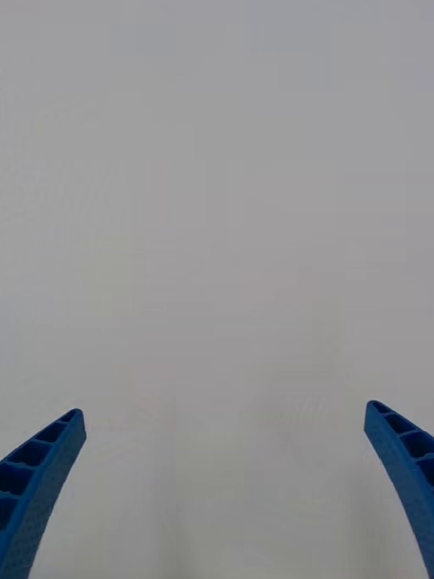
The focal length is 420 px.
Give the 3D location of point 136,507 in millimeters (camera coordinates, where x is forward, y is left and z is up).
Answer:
(231, 45, -122)

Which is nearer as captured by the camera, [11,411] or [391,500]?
[391,500]

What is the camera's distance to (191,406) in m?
0.214

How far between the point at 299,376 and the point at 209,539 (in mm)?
109

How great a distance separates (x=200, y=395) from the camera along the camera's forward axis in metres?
0.212

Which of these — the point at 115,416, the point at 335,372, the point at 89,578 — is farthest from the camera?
the point at 89,578

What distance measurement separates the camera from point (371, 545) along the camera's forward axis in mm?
213

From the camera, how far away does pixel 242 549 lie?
0.742 ft

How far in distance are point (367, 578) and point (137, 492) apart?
0.132 meters

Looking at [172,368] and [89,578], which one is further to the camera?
[89,578]

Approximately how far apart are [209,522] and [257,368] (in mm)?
94

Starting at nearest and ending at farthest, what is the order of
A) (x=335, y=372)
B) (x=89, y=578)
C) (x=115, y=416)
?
(x=335, y=372), (x=115, y=416), (x=89, y=578)

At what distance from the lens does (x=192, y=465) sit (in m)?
0.220

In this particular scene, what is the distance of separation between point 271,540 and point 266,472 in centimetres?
4.2

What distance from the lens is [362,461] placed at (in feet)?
0.671

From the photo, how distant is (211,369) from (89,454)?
0.087 meters

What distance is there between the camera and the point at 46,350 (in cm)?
22.5

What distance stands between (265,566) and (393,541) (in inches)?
2.76

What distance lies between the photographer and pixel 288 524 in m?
0.218

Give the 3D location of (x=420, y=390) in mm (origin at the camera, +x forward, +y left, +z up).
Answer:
(197, -98, -49)

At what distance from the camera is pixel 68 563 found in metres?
0.247

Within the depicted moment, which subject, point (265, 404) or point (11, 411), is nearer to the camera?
point (265, 404)

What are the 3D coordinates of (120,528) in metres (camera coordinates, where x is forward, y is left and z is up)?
(0.236, 0.055, -0.137)
